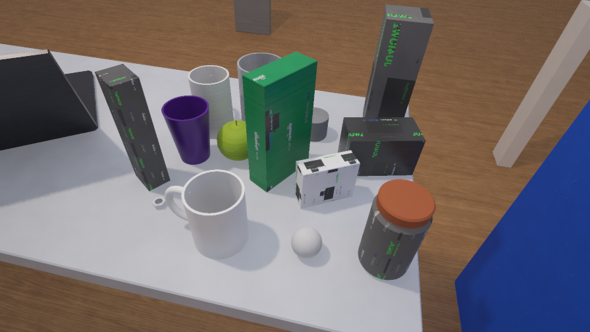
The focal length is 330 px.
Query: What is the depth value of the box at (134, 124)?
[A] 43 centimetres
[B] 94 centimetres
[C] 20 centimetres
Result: [A] 43 centimetres
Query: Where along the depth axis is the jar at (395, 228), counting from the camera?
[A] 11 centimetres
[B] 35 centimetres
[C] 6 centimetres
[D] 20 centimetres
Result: [B] 35 centimetres
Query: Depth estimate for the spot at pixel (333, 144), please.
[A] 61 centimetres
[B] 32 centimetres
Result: [A] 61 centimetres
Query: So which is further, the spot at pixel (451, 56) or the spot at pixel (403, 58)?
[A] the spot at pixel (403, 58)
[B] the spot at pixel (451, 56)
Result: [B] the spot at pixel (451, 56)
